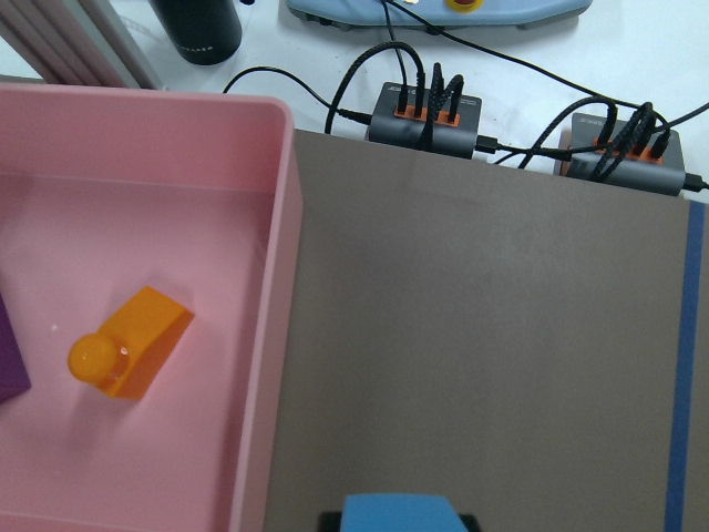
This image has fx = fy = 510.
depth of pixel (553, 255) (inches): 13.4
depth of pixel (230, 257) (inches): 13.6
depth of pixel (502, 378) (inches): 12.5
depth of pixel (62, 124) (inches): 12.0
depth of pixel (561, 457) (inches): 12.0
depth of pixel (399, 411) (inches): 12.4
estimated depth of pixel (268, 109) (inches): 10.6
